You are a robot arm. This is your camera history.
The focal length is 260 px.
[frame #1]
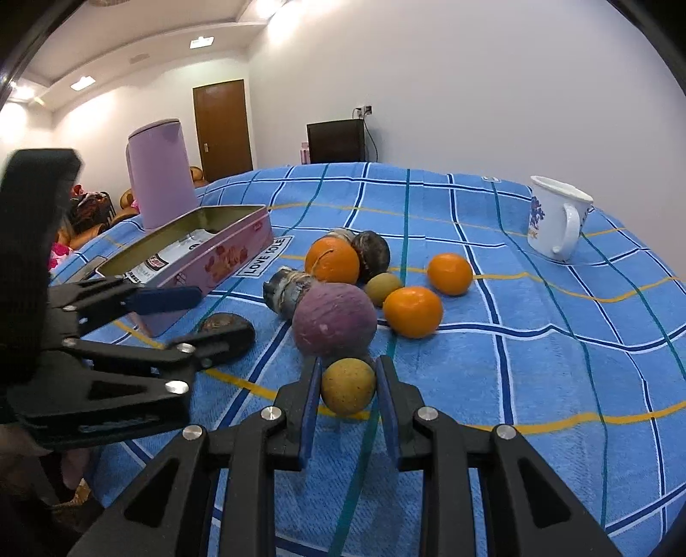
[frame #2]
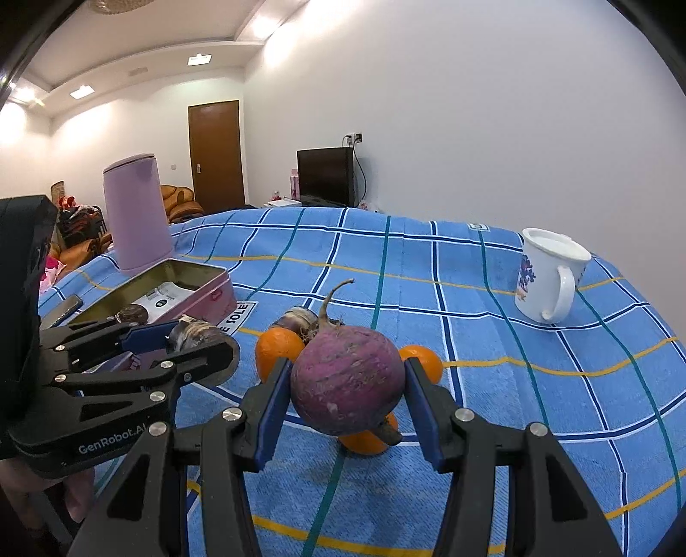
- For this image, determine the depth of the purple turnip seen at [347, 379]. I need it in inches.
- about 3.6 in
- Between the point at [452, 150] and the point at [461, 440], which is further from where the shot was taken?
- the point at [452, 150]
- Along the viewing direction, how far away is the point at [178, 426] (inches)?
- about 5.9 in
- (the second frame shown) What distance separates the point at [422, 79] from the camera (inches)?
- about 42.3 in
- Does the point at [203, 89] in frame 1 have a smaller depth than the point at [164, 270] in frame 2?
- no
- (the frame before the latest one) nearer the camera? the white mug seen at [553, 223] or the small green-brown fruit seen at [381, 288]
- the small green-brown fruit
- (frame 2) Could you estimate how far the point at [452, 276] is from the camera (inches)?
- about 13.8 in
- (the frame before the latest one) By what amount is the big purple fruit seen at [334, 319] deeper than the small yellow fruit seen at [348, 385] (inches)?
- about 1.1 in
